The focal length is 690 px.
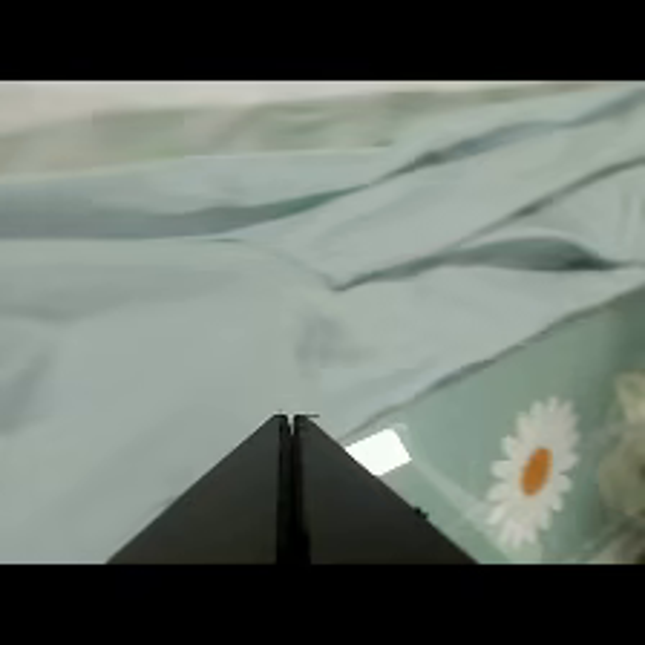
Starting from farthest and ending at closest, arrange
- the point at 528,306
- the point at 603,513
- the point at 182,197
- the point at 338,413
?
the point at 603,513, the point at 528,306, the point at 338,413, the point at 182,197

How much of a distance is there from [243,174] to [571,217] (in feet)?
0.904

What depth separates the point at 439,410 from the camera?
434 millimetres

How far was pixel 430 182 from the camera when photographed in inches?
15.25

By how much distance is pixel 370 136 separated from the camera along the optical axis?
35.3 cm

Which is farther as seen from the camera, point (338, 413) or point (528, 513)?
point (528, 513)

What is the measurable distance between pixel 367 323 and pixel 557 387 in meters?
0.215

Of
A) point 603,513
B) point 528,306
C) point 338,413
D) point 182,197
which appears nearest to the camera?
point 182,197

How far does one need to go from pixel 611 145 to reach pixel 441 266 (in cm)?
19.1

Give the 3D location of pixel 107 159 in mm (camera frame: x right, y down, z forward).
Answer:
(-76, -68, 272)

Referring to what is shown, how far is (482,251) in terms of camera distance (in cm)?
42.9

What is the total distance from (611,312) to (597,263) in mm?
52

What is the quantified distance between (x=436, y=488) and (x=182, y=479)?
7.62 inches

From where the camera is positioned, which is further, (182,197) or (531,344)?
(531,344)

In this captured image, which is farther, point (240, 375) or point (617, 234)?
point (617, 234)

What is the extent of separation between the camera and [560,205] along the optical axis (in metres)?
0.471

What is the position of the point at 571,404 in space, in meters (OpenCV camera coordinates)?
(0.211, 0.055, 0.538)

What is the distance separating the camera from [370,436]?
1.308ft

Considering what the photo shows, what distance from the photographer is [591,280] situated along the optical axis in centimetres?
51.8

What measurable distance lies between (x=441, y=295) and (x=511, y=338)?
0.083 metres

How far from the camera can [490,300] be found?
44.5 centimetres

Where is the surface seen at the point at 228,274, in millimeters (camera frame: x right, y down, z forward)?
(-33, -27, 317)

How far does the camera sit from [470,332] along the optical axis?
438 mm
